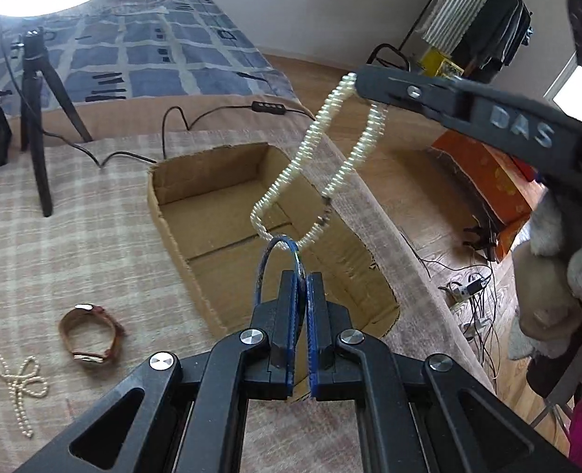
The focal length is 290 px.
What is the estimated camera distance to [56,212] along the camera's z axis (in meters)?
0.250

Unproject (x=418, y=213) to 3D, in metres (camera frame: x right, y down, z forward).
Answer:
(0.534, -0.087, 1.129)

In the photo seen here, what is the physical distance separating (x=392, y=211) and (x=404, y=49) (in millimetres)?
1469

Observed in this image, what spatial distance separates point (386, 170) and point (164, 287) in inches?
45.59

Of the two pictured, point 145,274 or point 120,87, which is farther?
point 120,87

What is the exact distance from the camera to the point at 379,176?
1.169 m

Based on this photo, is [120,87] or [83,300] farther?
[120,87]

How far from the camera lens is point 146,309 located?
0.248m

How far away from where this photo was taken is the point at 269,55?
5.012 ft

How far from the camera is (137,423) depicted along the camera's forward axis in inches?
1.93

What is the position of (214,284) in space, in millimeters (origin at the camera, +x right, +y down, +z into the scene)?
(-78, 50, 287)

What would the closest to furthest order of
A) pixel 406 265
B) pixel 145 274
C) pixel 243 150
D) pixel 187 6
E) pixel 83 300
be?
1. pixel 83 300
2. pixel 145 274
3. pixel 243 150
4. pixel 406 265
5. pixel 187 6

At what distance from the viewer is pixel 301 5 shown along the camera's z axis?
1300 millimetres

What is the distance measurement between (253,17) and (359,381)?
175.7cm

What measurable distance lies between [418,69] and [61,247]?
2.076 m

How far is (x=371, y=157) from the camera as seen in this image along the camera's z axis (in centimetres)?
123.9

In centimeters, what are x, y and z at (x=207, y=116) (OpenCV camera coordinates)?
(-14.2, -19.8, 43.9)

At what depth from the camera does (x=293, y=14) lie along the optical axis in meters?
1.341

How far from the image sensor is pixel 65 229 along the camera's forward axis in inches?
9.75

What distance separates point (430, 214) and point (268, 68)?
2.987 feet

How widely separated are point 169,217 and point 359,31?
2.007 m

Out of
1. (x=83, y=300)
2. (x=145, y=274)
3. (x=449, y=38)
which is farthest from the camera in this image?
(x=449, y=38)

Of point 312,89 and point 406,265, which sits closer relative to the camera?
point 406,265
